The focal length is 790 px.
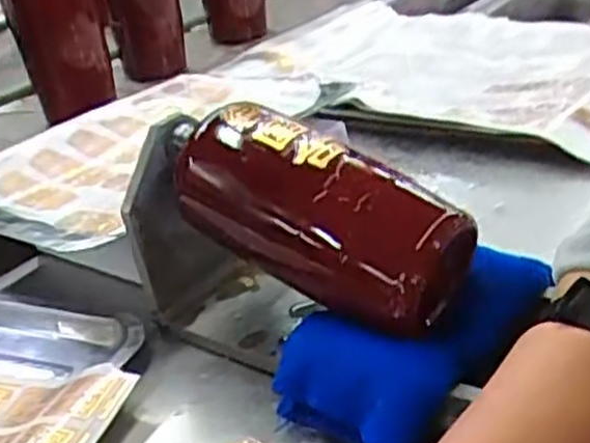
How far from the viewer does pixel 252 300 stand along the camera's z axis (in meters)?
0.525

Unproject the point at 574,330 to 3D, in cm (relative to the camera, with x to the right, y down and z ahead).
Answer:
(11.4, 4.4, 32.0)

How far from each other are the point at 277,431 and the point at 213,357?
0.265 ft

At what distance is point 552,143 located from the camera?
680 mm

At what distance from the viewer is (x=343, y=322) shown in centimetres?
42.0

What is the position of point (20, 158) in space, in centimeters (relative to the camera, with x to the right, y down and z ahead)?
(-23.8, -5.5, 69.5)

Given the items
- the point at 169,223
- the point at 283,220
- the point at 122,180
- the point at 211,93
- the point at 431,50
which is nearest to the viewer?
the point at 283,220

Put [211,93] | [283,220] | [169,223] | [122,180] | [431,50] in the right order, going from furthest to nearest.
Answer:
[431,50]
[211,93]
[122,180]
[169,223]
[283,220]

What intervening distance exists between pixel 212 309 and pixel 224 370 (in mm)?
53

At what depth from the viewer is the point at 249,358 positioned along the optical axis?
477mm

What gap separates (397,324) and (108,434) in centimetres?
16.5

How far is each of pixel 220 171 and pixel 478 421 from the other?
22.0cm

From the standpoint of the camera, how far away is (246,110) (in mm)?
465

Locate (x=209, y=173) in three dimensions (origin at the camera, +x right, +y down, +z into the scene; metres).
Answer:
(-0.050, -0.028, 0.465)

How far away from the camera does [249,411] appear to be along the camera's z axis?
446 millimetres

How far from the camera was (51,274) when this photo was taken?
63.0 cm

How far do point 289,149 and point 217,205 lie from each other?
0.063 meters

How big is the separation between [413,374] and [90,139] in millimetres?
445

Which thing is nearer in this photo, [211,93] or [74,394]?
[74,394]

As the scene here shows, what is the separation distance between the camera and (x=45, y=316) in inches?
21.84

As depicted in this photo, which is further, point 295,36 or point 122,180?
point 295,36

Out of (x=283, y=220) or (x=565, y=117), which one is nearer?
(x=283, y=220)

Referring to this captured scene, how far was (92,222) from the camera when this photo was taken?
1.904ft
